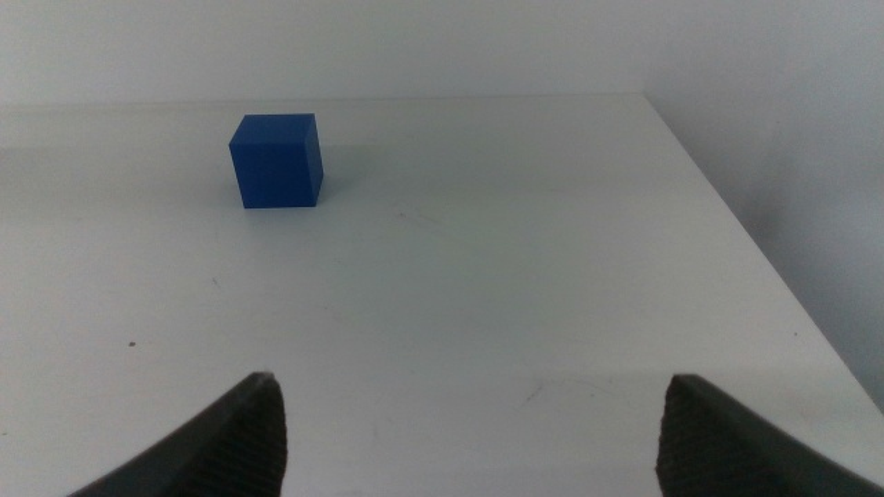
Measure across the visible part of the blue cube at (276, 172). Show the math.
Actual size: about 6.7 cm
Edge pixels: (275, 114), (277, 205)
Size in the image = sqrt((277 - 275)^2 + (205 - 114)^2) = 91 px
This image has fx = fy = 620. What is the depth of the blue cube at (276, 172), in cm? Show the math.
Distance from the camera = focal length * actual size / size in the image = 620 * 6.7 / 91 = 45.6 cm
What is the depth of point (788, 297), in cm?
36.9
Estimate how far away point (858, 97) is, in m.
0.512
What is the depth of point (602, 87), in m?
0.632
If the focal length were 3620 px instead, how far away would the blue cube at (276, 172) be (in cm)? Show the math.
Distance from the camera = focal length * actual size / size in the image = 3620 * 6.7 / 91 = 266.5 cm
